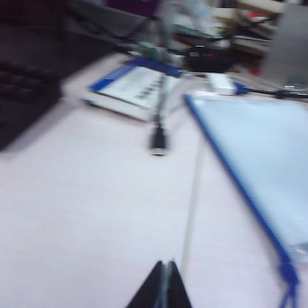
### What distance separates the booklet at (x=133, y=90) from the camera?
The camera is 42.8 centimeters from the booklet at (x=133, y=90).

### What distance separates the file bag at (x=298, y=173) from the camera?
The camera is 38.7 centimeters from the file bag at (x=298, y=173).

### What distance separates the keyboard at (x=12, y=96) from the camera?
The camera is 32.6 centimeters from the keyboard at (x=12, y=96).

